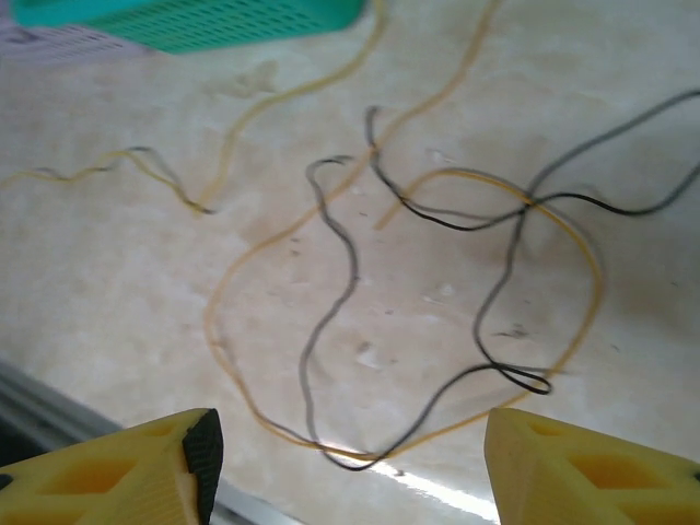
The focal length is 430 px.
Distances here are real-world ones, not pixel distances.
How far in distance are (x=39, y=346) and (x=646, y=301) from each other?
0.50 m

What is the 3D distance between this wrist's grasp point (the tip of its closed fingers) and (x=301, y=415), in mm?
170

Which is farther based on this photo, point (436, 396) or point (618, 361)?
point (436, 396)

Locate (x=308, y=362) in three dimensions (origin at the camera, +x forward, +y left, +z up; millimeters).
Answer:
(256, 25, -57)

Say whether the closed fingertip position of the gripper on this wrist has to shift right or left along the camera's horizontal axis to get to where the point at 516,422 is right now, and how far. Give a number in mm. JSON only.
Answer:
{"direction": "right", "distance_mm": 31}

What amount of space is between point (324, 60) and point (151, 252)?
202mm

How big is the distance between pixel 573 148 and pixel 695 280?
0.245 feet

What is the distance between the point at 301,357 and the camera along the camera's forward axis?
259mm

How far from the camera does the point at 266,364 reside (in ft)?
0.89

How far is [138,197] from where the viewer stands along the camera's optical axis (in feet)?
1.21

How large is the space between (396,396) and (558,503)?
165mm

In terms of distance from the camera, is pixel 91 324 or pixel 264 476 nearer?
pixel 264 476

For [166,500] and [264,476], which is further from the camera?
[264,476]

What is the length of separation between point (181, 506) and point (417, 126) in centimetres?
21.6

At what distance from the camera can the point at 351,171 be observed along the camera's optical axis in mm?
259

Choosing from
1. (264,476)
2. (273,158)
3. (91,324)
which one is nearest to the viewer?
(264,476)

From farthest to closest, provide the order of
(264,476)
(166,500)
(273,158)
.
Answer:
1. (273,158)
2. (264,476)
3. (166,500)

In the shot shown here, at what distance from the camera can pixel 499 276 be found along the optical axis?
207 mm

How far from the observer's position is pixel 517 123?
0.21 metres

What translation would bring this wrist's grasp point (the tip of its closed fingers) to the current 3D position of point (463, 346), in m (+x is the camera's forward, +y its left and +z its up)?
(0.117, -0.055, -0.003)

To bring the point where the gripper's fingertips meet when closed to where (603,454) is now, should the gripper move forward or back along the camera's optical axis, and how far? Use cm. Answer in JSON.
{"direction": "back", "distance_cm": 2.3}

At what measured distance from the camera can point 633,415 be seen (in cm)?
17.2

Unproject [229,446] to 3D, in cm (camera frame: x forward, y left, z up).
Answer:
(27.8, 7.9, -11.7)

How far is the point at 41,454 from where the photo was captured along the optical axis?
39.5 cm

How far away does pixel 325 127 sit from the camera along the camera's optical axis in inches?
10.80

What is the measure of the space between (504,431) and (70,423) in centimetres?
41.6

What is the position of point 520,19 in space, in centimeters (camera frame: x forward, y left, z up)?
(21.9, -8.7, 12.8)
